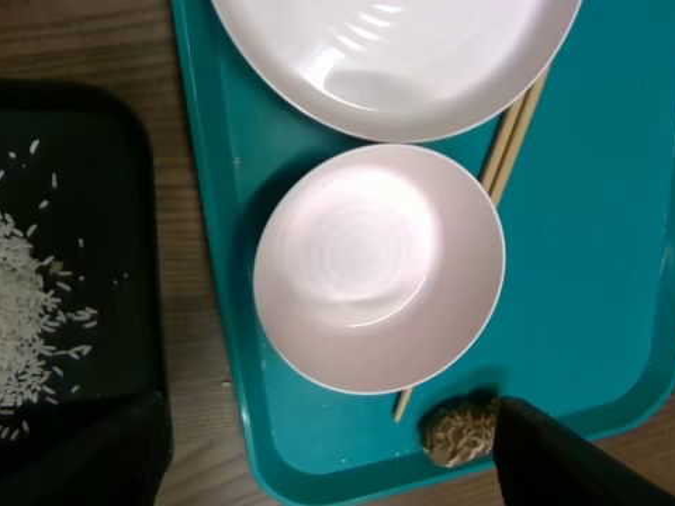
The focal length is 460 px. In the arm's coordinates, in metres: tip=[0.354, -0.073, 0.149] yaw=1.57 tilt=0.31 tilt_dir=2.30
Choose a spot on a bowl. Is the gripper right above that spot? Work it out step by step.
Bowl: at (378, 276)
Spot straight below the gripper: (269, 261)
Gap right in the image ≈ 0.061 m
Gap up in the image ≈ -0.016 m
Image right, in the arm's axes = (cos(yaw), sin(yaw)) = (cos(1.57), sin(1.57)) = (0.001, 1.000)
Image up, in the arm's axes = (-sin(yaw), cos(yaw)) = (-1.000, 0.001)
Move = gap right × image right + gap up × image up = 0.061 × (0.001, 1.000) + (-0.016) × (-1.000, 0.001) = (0.016, 0.061) m
New position = tip + move = (0.354, -0.073) + (0.016, 0.061) = (0.370, -0.012) m
Distance to move = √(0.016² + 0.061²) = 0.063 m
Lined up (within 0.02 m)? 0.063 ≥ 0.02, so no
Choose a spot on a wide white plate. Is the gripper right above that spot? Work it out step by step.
Wide white plate: at (400, 69)
Spot straight below the gripper: (269, 261)
Gap right in the image ≈ 0.068 m
Gap up in the image ≈ 0.090 m
Image right, in the arm's axes = (cos(yaw), sin(yaw)) = (cos(1.57), sin(1.57)) = (0.001, 1.000)
Image up, in the arm's axes = (-sin(yaw), cos(yaw)) = (-1.000, 0.001)
Move = gap right × image right + gap up × image up = 0.068 × (0.001, 1.000) + 0.090 × (-1.000, 0.001) = (-0.090, 0.068) m
New position = tip + move = (0.354, -0.073) + (-0.090, 0.068) = (0.264, -0.005) m
Distance to move = √((-0.090)² + 0.068²) = 0.113 m
Lined up (within 0.02 m)? 0.113 ≥ 0.02, so no
